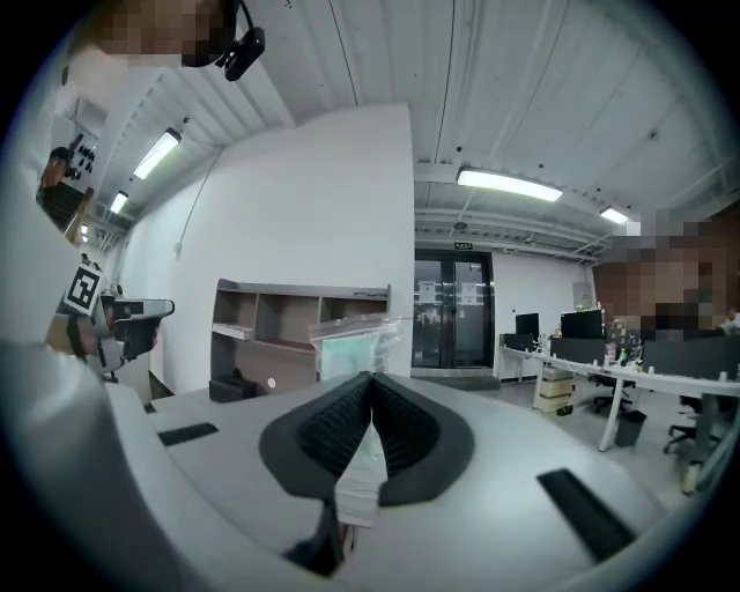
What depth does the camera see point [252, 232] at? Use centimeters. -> approximately 90.3 cm
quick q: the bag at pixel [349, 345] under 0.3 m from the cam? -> yes
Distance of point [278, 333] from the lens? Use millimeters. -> approximately 777 mm
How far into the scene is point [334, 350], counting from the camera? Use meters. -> approximately 0.119 m
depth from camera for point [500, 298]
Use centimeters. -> approximately 324.5 cm
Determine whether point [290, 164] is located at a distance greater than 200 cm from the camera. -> no
